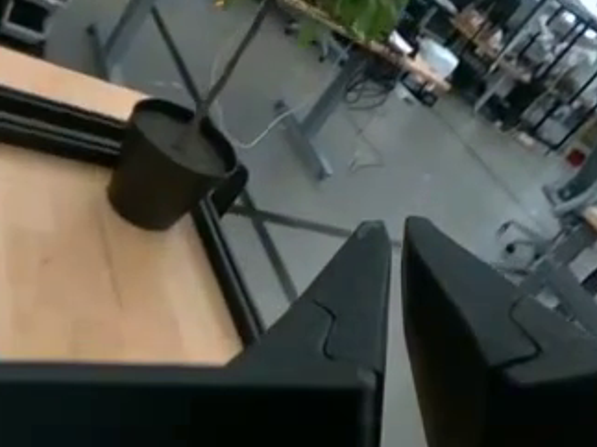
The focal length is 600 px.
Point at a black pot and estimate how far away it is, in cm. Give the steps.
Position in the image: (165, 174)
Edge pixels: (126, 131), (198, 202)
Apparent size = √((198 - 126)² + (202 - 131)²) = 101 px
True size ≈ 10.0 cm
Depth = focal length · true size / apparent size = 600 · 10.0 / 101 = 59.4 cm
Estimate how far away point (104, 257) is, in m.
0.547
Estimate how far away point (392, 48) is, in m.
2.892
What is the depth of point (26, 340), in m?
0.432
